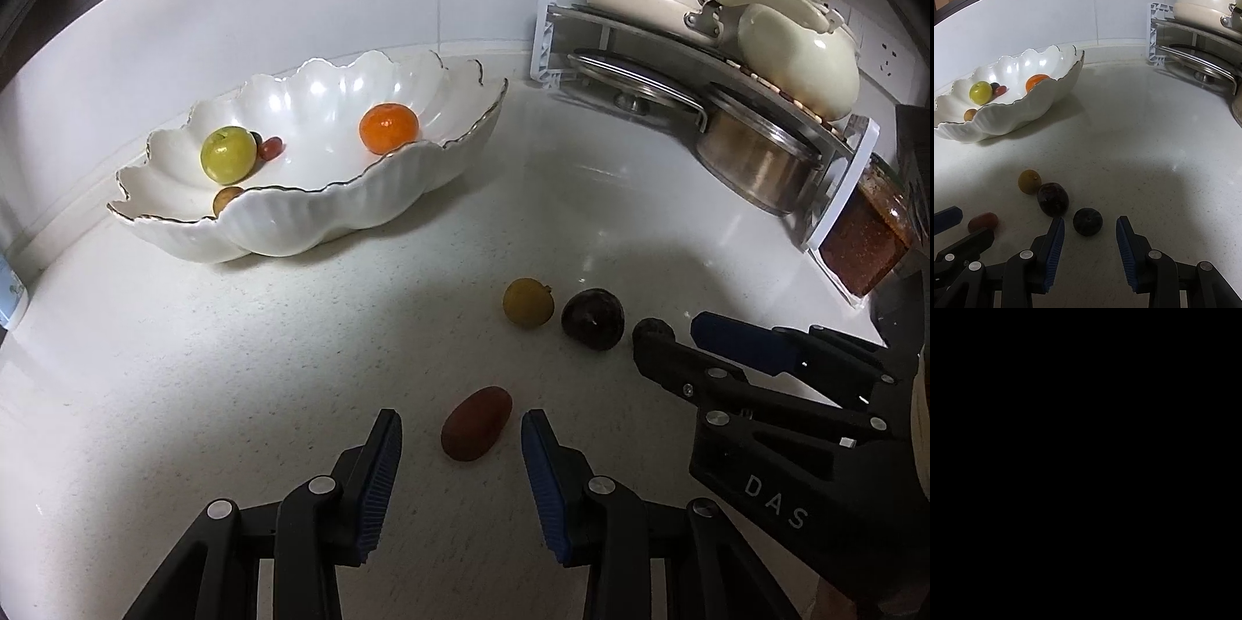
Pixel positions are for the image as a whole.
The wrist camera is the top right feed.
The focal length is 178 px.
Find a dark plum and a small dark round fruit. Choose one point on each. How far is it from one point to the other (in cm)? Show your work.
Dark plum: pixel (1053, 199), depth ≈ 13.3 cm
Small dark round fruit: pixel (1088, 221), depth ≈ 12.8 cm
Offset across the image ≈ 3.1 cm
Depth offset = 13.3 − 12.8 = 0.5 cm
Total distance = √(offset across the image² + depth offset²) = √(3.1² + 0.5²) = 3.1 cm
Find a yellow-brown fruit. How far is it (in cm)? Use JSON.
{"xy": [1029, 181], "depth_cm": 15.0}
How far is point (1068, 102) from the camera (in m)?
0.26
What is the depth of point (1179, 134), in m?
0.20
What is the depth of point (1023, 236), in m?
0.13
